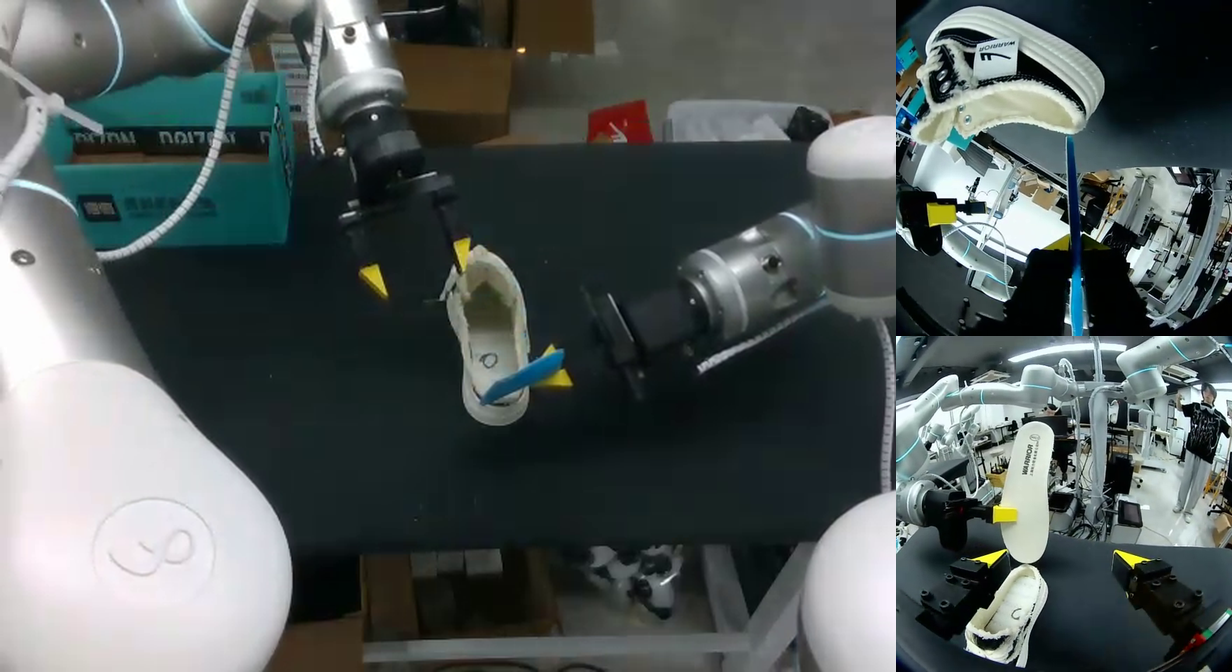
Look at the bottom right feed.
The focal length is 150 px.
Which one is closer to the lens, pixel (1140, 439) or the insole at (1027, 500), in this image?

It looks like the insole at (1027, 500) is nearer.

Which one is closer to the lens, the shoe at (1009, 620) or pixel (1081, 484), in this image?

It looks like the shoe at (1009, 620) is nearer.

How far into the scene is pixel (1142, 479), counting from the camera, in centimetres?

The depth is 234.6 cm.

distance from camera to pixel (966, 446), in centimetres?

Pixel (966, 446) sits about 143.2 cm away.

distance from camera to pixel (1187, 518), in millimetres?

The depth is 1424 mm.

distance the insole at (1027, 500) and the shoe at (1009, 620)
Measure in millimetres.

Just about 222 mm.

